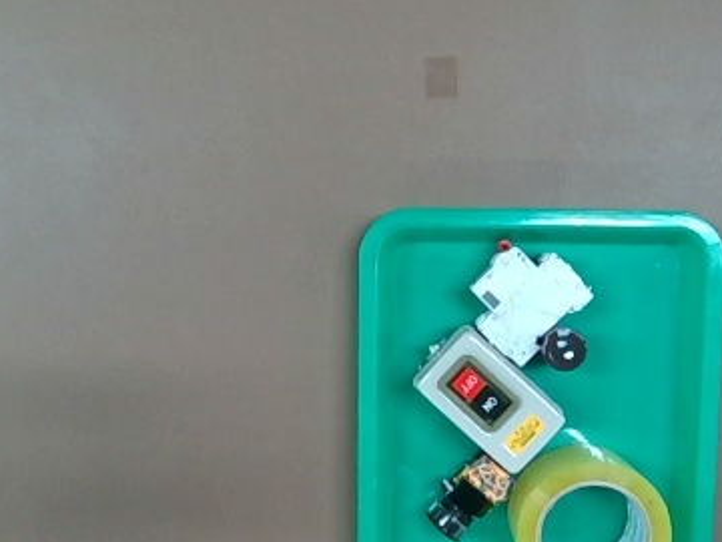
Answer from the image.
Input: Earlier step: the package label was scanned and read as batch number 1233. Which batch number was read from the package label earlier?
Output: The batch number read earlier was 1233.
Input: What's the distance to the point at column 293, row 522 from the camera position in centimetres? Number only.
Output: 60.0
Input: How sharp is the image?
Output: Slightly soft and grainy.
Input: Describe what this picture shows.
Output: A green tray on a brownish-grey surface holds a grey on/off switch box, a white electrical part, a black round knob-like part, a black push-button or knob-like component and a roll of yellowish clear tape.
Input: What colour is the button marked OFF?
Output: The button marked OFF is red.
